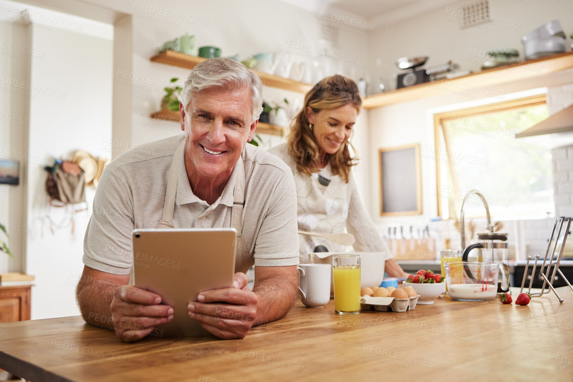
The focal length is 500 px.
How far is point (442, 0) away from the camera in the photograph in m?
4.71

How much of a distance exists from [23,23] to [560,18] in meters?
4.75

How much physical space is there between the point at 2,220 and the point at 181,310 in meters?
4.27

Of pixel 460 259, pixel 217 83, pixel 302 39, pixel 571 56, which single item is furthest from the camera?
pixel 302 39

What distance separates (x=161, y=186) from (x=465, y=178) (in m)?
3.96

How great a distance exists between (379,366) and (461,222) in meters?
1.27

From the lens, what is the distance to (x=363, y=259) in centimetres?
163

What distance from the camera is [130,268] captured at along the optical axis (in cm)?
143

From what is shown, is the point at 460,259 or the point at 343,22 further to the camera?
the point at 343,22

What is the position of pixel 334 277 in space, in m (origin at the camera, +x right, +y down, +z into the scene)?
(0.13, 0.24, 1.39)

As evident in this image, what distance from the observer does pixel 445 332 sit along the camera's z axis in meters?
1.09

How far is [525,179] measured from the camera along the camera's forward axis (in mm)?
4406

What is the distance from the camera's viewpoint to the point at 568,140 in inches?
142

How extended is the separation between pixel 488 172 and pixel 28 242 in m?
4.31

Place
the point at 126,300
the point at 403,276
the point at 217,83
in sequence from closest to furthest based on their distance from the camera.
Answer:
the point at 126,300 → the point at 217,83 → the point at 403,276

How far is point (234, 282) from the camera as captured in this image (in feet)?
3.78

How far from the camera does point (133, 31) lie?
344 cm

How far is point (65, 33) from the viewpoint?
498 centimetres

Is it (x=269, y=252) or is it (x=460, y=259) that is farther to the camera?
(x=460, y=259)

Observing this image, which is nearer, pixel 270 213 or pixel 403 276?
pixel 270 213

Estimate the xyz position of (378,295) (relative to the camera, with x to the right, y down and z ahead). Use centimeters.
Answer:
(27, 31, 146)

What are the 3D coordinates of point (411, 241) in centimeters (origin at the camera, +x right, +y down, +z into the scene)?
(115, 47, 460)

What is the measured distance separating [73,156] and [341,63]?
9.27 feet
